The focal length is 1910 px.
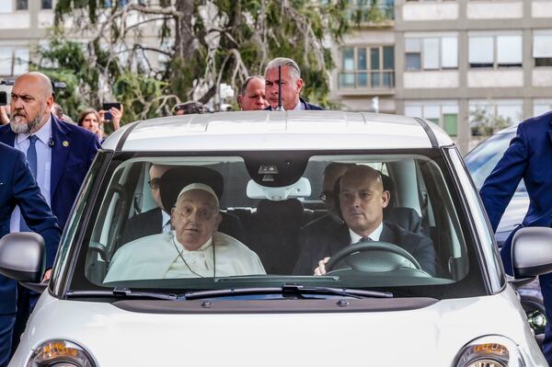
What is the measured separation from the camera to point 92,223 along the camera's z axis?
255 inches

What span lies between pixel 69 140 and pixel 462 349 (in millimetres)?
5576

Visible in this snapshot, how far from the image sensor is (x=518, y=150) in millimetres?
8855

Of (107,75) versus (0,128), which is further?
(107,75)

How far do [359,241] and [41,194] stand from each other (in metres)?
3.38

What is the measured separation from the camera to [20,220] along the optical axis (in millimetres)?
10321

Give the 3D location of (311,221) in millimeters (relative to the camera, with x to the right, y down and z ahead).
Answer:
(126, 135, 6801)

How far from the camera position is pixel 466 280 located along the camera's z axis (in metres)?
6.12

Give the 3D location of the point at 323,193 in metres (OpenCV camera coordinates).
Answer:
(0.18, 0.04, 7.07)

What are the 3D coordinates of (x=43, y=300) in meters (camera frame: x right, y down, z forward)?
(-0.75, 0.38, 6.17)

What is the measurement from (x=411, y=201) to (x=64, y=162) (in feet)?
13.1

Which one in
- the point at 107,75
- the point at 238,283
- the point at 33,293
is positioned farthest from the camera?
the point at 107,75

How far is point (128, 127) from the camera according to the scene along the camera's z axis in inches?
278

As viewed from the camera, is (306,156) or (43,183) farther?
(43,183)

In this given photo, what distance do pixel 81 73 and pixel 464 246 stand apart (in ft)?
110

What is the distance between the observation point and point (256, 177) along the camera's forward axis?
684 cm

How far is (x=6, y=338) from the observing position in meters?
9.54

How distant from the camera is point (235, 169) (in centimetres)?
692

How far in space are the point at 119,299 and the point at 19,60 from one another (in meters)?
35.1

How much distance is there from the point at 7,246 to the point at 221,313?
1.09 metres

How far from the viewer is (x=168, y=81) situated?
40.3 metres

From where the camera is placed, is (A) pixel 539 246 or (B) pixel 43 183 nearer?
(A) pixel 539 246

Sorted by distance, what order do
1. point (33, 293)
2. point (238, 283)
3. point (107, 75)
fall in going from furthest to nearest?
point (107, 75) > point (33, 293) > point (238, 283)
